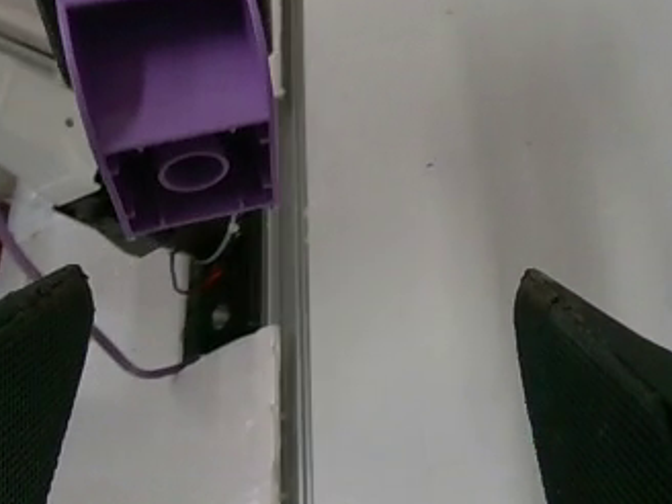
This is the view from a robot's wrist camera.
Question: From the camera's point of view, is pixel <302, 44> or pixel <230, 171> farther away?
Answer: pixel <302, 44>

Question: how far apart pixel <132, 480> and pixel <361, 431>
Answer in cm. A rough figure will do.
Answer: 27

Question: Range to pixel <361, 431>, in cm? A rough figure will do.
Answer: 49

